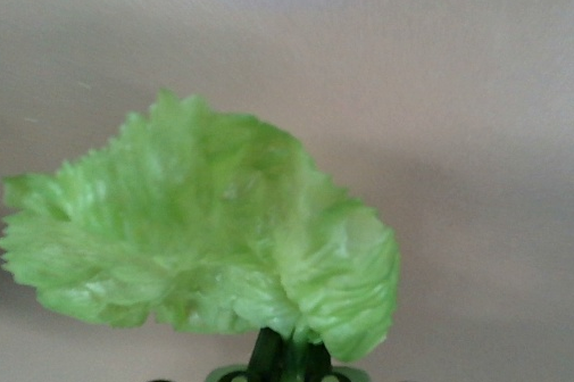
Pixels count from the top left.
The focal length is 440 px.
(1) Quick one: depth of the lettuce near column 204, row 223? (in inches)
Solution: That's 4.7 inches.
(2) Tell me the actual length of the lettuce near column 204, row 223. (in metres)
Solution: I'd say 0.112 metres.
